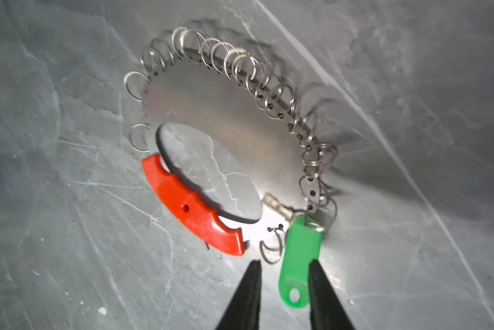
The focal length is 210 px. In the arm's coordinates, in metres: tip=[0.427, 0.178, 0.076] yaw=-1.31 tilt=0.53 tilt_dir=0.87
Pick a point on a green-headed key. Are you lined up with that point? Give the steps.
Green-headed key: pixel (300, 255)
Going straight down, the gripper lands at: (301, 231)
Offset right in the image ≈ 0.000 m
Offset up in the image ≈ -0.011 m
Image right, in the arm's axes = (cos(yaw), sin(yaw)) = (cos(-1.31), sin(-1.31)) = (0.258, -0.966)
Image up, in the arm's axes = (-sin(yaw), cos(yaw)) = (0.966, 0.258)
Move = offset right · image right + offset up · image up = 0.000 · (0.258, -0.966) + (-0.011) · (0.966, 0.258) = (-0.011, -0.003) m
Target = tip + move = (0.427, 0.178) + (-0.011, -0.003) = (0.416, 0.175) m
Distance to move = √((-0.011)² + (-0.003)²) = 0.011 m
Lined up (within 0.02 m)? 0.011 < 0.02, so yes
